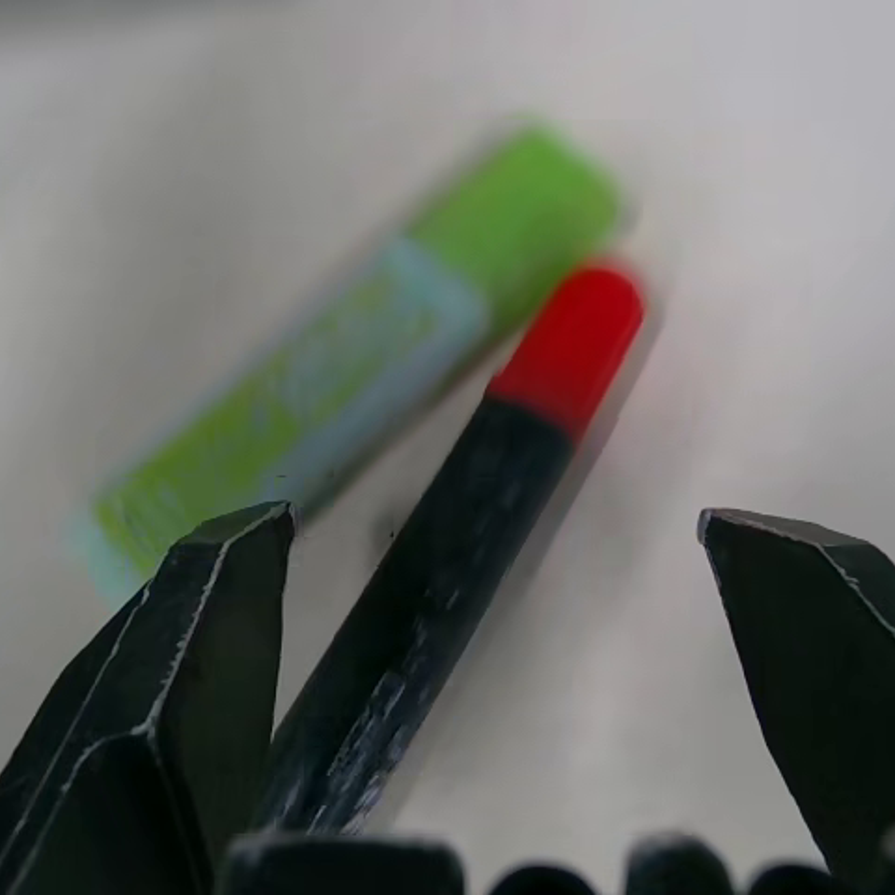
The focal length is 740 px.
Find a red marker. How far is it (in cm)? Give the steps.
Location: (375, 681)
Edges: (404, 530), (499, 585)
Size in pixels = sqrt((499 - 404)**2 + (585 - 530)**2) = 110 px
Actual size ~ 1.8 cm
Depth = focal length * actual size / size in pixels = 740 * 1.8 / 110 = 12.1 cm
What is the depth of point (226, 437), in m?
0.128
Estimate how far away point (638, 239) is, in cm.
14.2
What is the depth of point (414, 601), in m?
0.113
